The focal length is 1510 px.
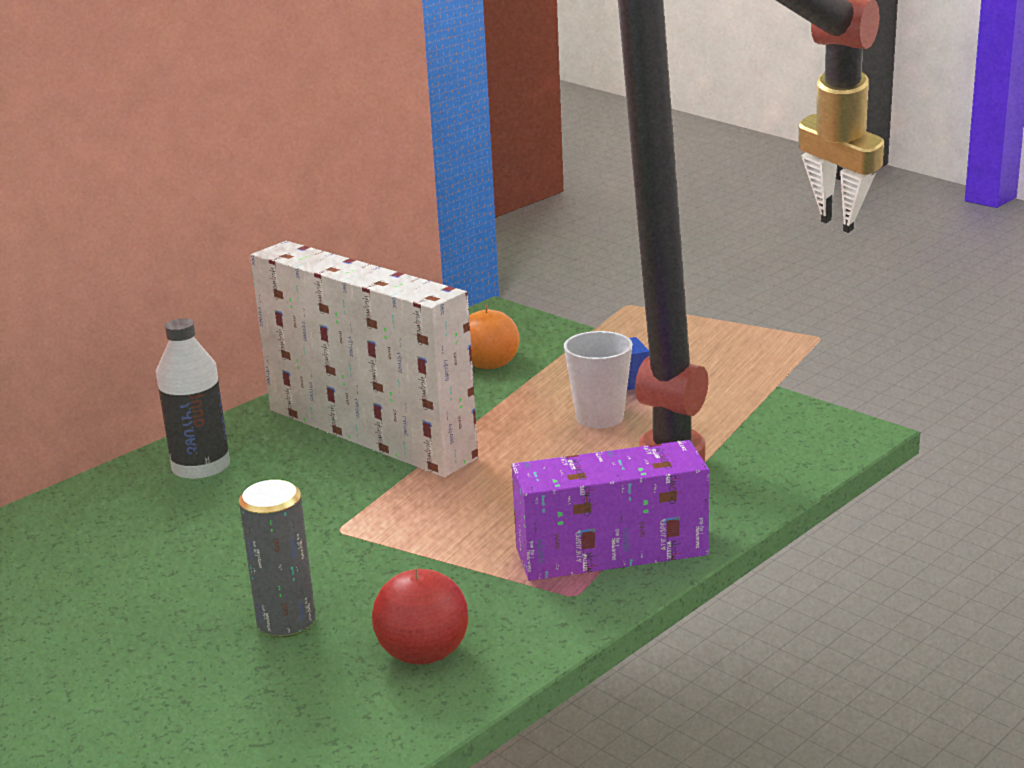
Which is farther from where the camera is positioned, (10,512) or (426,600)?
(10,512)

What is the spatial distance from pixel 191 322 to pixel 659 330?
19.21 inches

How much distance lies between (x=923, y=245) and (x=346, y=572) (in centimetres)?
297.5

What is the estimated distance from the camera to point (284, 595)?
1.320 meters

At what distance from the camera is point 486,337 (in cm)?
179.7

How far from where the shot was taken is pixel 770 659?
2422 mm

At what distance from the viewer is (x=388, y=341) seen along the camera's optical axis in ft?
5.166

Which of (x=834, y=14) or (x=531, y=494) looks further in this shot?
(x=834, y=14)

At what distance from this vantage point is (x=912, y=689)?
91.93 inches

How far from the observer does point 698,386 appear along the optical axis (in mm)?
1535

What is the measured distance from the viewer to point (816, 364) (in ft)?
11.225

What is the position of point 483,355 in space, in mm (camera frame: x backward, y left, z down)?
(-1802, 34, -34)

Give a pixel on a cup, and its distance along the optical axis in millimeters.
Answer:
(598, 376), 1644 millimeters

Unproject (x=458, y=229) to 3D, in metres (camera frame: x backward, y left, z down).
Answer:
(-3.678, 0.130, -0.375)

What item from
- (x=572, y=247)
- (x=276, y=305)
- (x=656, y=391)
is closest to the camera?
(x=656, y=391)

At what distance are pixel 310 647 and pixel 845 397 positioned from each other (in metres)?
2.142

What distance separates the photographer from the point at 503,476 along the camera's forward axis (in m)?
1.591

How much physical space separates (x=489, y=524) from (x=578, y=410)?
0.232 m

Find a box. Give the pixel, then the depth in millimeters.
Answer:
(611, 509), 1390 millimeters
